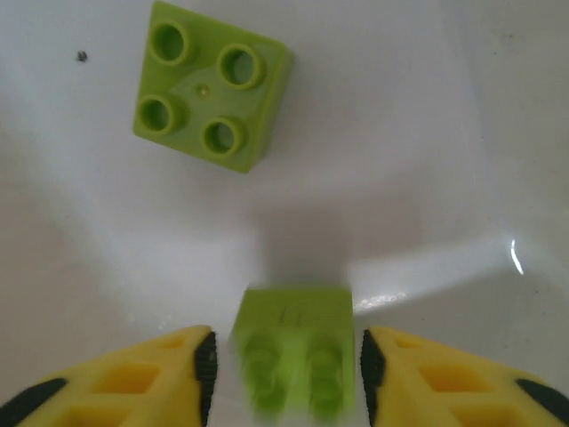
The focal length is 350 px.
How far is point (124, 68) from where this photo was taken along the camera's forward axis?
10.1cm

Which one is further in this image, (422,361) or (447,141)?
(447,141)

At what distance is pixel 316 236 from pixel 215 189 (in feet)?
0.12

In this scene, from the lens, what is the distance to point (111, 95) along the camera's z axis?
10.4cm

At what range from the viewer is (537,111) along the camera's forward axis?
0.288 feet

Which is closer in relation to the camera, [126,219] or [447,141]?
[447,141]

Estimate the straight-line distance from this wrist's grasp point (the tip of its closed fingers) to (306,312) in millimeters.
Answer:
9

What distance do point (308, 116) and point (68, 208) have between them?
85mm

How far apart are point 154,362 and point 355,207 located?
2.68 inches

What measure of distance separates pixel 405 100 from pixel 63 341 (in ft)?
0.40

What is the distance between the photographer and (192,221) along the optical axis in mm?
116

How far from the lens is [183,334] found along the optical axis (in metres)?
0.08

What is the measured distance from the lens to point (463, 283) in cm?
11.0

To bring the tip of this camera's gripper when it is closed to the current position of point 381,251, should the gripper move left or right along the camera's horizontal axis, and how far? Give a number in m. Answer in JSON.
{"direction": "right", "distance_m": 0.029}

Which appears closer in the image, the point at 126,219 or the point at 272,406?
the point at 272,406

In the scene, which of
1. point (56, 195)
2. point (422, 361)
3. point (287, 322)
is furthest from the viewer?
point (56, 195)

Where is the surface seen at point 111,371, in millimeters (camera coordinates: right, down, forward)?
(-35, 32, 68)

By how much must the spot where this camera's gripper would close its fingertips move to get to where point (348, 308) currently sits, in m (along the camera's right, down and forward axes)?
(0.016, -0.008, 0.004)

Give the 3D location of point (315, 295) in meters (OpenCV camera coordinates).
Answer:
(0.008, 0.026, 0.105)

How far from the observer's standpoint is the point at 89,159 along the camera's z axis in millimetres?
112

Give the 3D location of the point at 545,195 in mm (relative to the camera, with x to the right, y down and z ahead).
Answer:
(71, -4, 96)

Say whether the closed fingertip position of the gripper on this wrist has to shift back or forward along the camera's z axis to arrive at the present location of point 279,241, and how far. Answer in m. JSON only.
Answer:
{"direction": "forward", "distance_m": 0.021}

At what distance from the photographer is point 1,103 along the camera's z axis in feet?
0.35

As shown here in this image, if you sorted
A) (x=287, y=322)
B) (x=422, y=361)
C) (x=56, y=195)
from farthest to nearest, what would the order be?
1. (x=56, y=195)
2. (x=287, y=322)
3. (x=422, y=361)

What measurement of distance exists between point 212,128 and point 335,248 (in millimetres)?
55

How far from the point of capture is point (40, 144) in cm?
11.0

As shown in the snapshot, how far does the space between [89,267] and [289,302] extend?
0.07 meters
